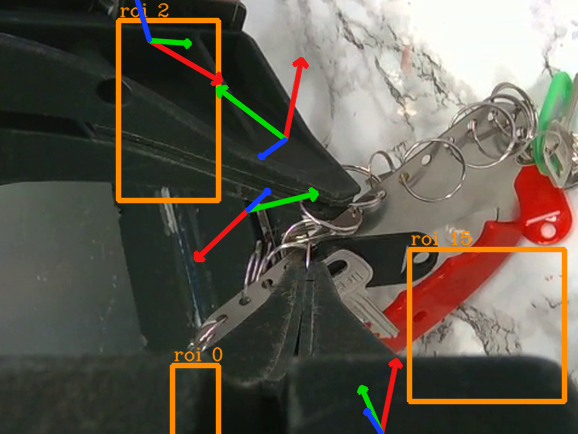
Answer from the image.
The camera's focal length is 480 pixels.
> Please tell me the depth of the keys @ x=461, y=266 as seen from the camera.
19.1 cm
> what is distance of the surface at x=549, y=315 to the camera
19.4 cm
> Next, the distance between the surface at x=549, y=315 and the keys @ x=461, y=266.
4.6 cm
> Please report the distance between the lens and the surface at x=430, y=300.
19.6 cm
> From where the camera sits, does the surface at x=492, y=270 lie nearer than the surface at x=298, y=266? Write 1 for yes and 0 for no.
0
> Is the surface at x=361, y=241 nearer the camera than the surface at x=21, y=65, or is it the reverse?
the surface at x=21, y=65
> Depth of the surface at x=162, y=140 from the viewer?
14.8 cm
